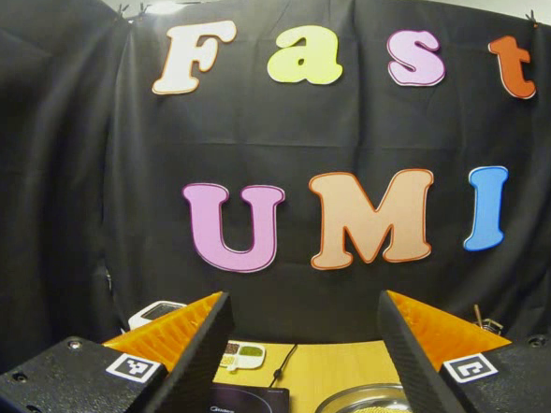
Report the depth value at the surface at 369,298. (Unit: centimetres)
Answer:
81.3 cm.
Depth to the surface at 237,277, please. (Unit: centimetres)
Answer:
87.7 cm.
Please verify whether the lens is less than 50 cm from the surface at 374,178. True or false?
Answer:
False.
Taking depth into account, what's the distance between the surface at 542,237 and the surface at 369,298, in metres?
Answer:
0.613 m.
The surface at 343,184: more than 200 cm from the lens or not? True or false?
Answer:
False.
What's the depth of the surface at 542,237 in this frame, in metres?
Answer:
0.679 m.
